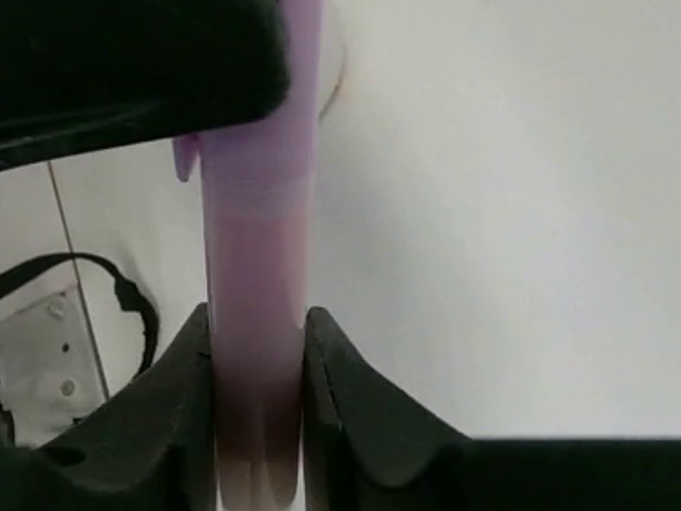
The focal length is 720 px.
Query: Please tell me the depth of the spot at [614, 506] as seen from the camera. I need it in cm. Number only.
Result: 3.4
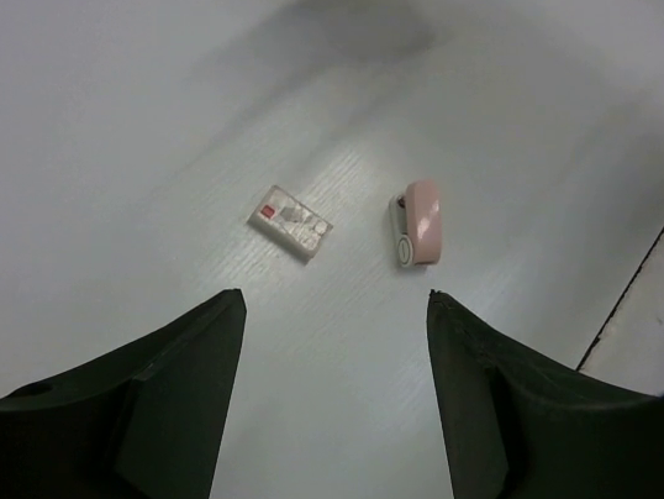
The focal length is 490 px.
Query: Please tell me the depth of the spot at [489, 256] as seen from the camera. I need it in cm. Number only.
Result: 41.5
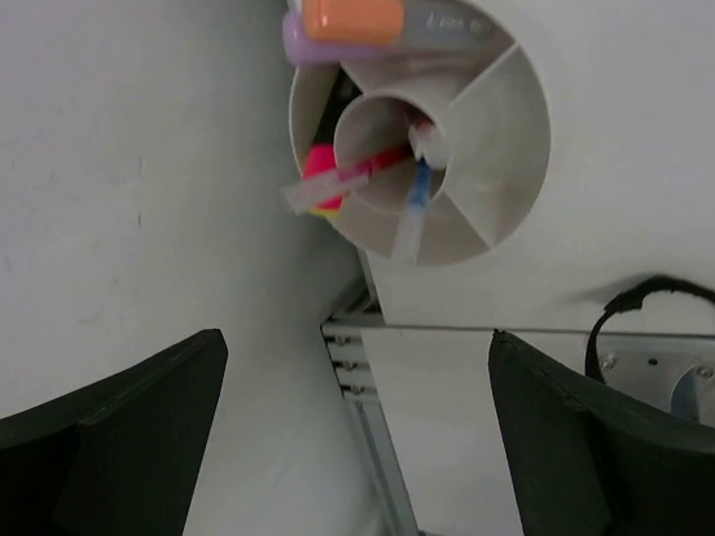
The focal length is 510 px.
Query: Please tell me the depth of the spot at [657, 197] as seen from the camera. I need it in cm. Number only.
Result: 30.6
